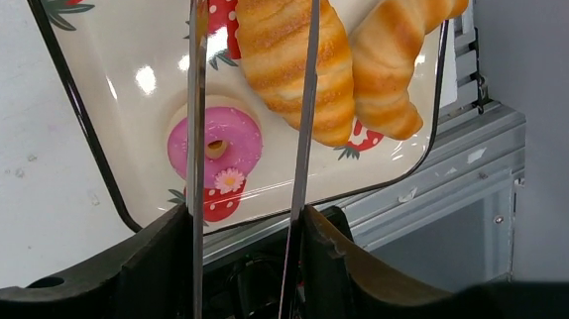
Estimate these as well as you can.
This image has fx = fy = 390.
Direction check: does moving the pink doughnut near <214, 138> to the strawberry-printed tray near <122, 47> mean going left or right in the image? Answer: left
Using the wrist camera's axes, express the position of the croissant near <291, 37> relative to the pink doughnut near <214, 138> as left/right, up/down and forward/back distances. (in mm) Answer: 49 right, 54 up, 40 back
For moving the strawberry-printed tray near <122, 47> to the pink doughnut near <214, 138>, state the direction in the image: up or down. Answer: down
